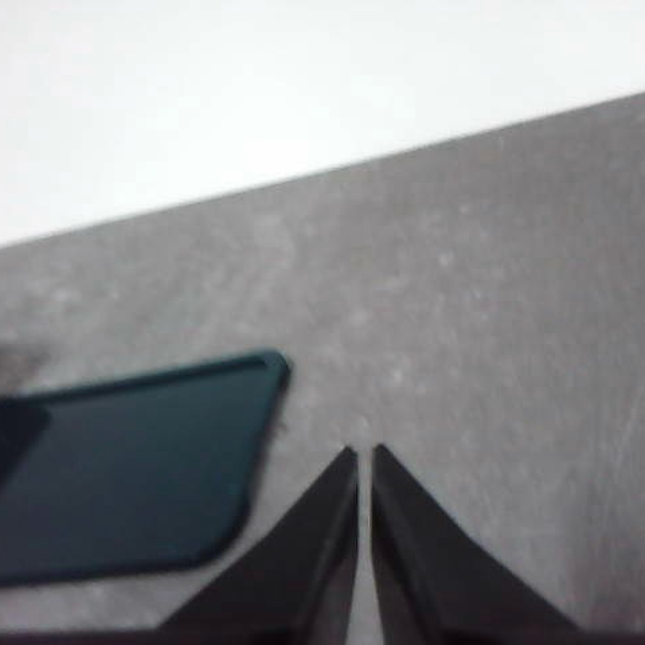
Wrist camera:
Give the distance from the end effector fingertips to the dark tray at (96, 477). (in mm) Number only.
=> 298
